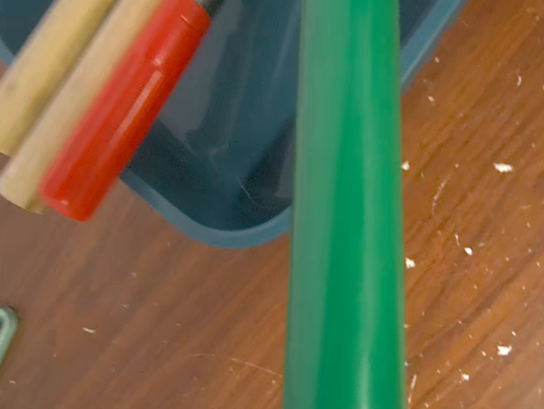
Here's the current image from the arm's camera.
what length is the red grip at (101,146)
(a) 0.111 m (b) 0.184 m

a

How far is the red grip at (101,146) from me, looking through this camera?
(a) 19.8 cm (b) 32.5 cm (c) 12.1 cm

a

